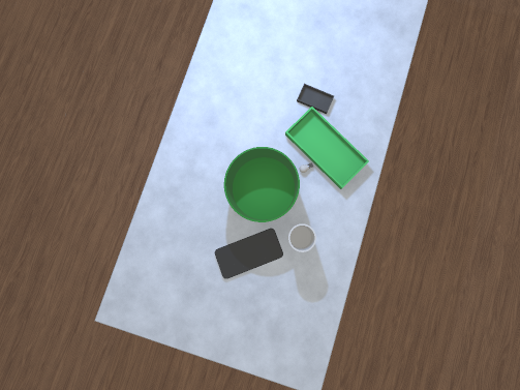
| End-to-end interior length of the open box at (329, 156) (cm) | 18.2 |
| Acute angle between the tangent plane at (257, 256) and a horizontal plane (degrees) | 0 |
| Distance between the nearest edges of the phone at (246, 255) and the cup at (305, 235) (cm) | 2.2 |
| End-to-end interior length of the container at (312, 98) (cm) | 7.7 |
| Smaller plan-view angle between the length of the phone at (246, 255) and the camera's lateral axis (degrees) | 21 |
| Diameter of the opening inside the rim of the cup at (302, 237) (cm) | 5.3 |
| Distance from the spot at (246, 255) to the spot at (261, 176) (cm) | 18.7 |
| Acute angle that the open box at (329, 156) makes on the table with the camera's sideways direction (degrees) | 46 |
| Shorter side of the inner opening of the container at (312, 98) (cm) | 4.2 |
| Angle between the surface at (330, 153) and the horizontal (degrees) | 0 |
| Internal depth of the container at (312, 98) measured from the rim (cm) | 1.4 |
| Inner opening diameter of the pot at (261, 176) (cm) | 15.8 |
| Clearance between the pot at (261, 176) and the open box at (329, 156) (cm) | 5.1 |
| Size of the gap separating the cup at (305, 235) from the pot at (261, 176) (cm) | 3.3 |
